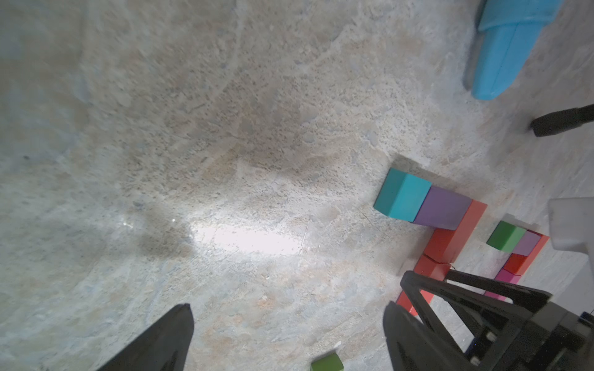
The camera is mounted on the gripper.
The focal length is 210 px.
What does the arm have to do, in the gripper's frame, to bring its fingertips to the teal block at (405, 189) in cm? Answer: Right by 7.7 centimetres, then up by 2.8 centimetres, then forward by 6.1 centimetres
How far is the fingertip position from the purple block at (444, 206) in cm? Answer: 14.2 centimetres
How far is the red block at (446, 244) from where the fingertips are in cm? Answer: 16.8 centimetres
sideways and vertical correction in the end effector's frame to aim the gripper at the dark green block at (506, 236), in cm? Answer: Right by 24.2 centimetres, then down by 5.6 centimetres
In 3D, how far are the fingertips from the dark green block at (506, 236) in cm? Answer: 27.8 centimetres
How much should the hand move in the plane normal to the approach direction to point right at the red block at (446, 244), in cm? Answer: Right by 14.1 centimetres, then down by 3.4 centimetres
